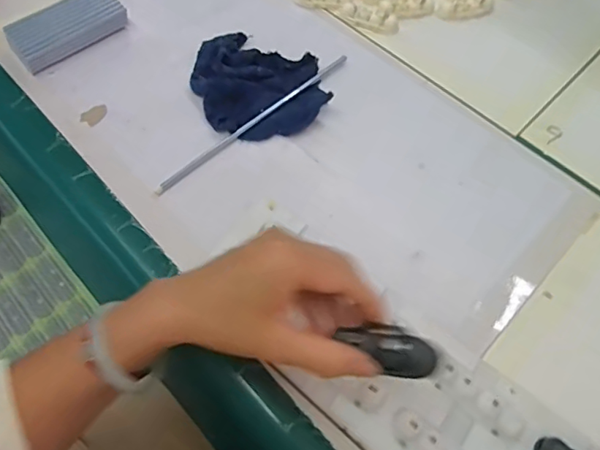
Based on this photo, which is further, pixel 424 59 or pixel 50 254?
pixel 50 254

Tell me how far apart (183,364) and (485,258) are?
0.258 metres

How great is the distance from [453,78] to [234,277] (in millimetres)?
372

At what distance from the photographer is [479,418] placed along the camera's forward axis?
0.396 meters

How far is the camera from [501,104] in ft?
1.811

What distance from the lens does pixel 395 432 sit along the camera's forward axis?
38.2 centimetres

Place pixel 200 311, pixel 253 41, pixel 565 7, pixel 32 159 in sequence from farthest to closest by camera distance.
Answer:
pixel 565 7, pixel 253 41, pixel 32 159, pixel 200 311

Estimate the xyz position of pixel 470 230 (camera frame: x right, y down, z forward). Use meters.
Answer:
(0.136, 0.000, 0.480)

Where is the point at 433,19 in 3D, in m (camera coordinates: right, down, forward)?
(0.144, -0.230, 0.588)

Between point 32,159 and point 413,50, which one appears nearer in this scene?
point 32,159

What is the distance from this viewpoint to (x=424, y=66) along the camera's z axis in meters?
0.566

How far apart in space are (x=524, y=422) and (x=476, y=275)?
0.363 ft

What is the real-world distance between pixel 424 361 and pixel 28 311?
512 millimetres

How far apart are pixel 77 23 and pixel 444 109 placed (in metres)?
0.379

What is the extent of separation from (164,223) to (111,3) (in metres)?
0.255

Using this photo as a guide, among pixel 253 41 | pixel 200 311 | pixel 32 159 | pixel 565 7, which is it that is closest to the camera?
pixel 200 311

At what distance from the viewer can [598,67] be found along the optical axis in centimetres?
60.0

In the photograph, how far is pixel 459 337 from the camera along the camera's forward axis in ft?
1.420

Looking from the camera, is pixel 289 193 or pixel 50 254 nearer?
pixel 289 193

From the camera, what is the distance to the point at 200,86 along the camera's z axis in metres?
0.489

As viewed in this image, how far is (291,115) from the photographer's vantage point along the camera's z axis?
1.617ft

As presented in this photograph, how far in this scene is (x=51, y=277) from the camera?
64.4cm

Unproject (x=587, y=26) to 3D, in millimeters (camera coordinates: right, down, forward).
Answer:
(310, -224, 621)
